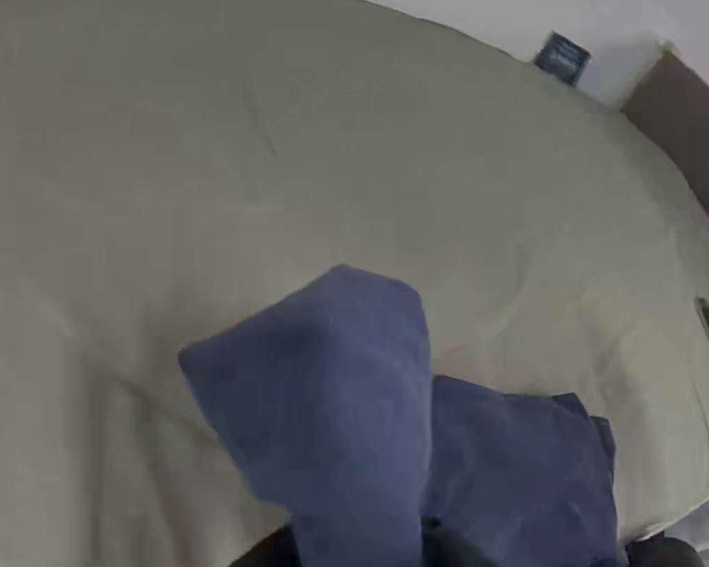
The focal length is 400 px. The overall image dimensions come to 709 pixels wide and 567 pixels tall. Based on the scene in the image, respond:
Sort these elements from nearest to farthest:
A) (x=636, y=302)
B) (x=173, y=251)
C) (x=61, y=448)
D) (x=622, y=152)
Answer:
(x=61, y=448) → (x=173, y=251) → (x=636, y=302) → (x=622, y=152)

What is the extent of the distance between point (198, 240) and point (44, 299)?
0.132m

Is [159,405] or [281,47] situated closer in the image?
[159,405]

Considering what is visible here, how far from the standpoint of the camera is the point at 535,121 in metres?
0.687

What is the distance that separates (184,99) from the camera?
0.402 m

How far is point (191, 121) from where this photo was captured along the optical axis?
0.382m

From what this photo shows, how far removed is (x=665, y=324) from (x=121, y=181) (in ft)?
2.321

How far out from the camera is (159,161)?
1.110 feet

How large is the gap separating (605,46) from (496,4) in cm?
42.3

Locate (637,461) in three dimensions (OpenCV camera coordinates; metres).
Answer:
(0.304, 0.181, 0.322)

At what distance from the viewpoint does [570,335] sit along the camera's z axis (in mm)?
379

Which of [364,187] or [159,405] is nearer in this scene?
[159,405]

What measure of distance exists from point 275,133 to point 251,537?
1.228 feet

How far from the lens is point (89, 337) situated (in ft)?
0.778

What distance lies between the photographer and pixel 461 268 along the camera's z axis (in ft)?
1.234

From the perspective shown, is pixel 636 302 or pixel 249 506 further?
pixel 636 302

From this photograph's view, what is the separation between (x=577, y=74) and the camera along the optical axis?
1.095 metres

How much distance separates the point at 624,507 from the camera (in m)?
0.287

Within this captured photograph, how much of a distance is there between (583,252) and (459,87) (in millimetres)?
373

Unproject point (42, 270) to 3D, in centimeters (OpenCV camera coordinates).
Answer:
(-24.4, -1.9, 25.0)

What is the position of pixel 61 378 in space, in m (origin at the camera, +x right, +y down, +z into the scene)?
(-0.199, 0.057, 0.217)

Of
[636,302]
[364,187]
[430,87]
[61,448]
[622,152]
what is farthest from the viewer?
[622,152]

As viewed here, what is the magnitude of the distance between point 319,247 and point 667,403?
1.525 ft
